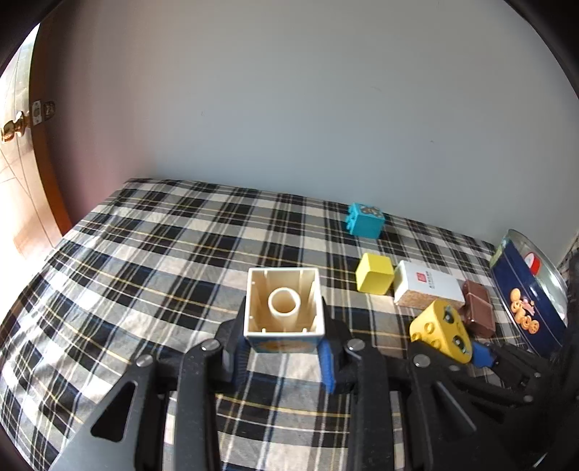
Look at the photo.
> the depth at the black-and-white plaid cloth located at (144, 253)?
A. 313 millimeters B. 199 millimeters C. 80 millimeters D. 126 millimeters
B.
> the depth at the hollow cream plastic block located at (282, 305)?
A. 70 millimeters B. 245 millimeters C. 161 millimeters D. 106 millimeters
D.
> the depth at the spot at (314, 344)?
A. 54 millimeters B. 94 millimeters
B.
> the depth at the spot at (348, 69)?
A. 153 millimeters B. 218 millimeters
B.
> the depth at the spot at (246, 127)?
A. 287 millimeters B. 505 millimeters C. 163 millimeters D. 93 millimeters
A.
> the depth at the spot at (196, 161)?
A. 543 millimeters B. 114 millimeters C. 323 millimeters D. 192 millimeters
C.
